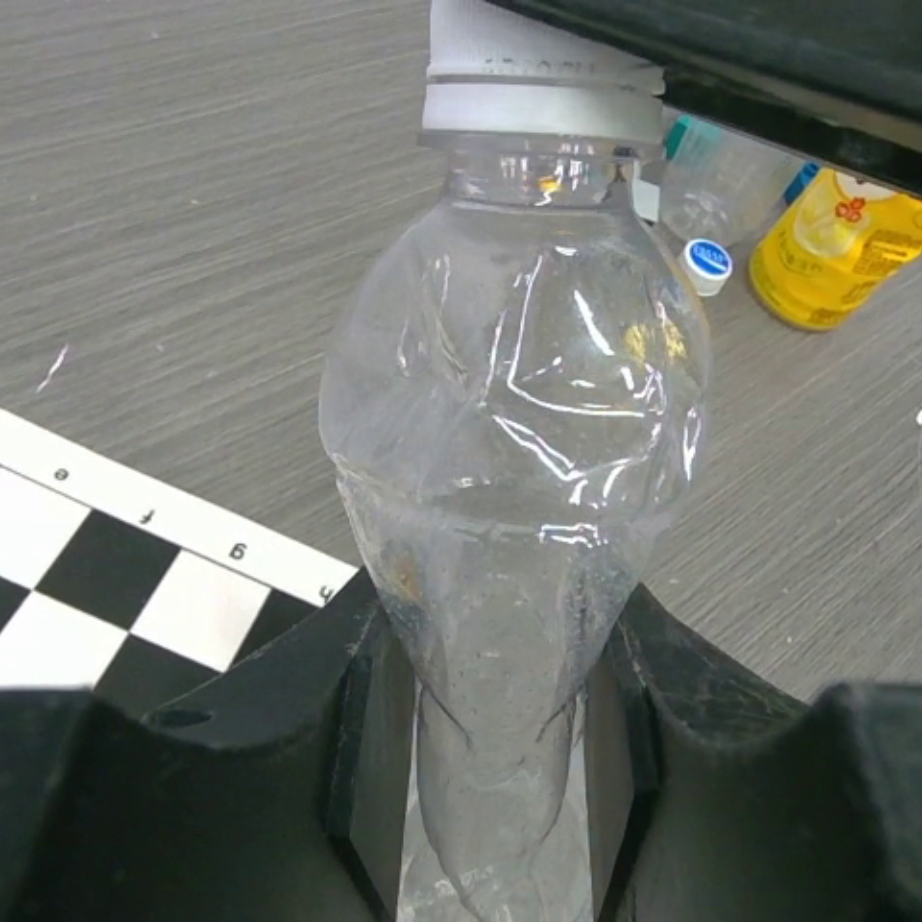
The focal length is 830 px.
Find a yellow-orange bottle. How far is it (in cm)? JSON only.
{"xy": [857, 229], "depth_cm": 41.6}
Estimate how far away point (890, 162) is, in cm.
10.5
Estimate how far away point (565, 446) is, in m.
0.098
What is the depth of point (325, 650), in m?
0.095
